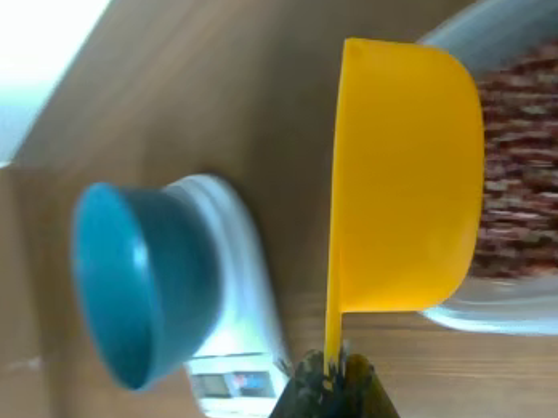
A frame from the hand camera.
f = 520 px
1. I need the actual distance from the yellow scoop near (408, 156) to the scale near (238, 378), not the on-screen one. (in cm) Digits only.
39.9
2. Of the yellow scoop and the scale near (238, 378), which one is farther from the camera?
scale
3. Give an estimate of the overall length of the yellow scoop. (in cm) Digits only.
5.8
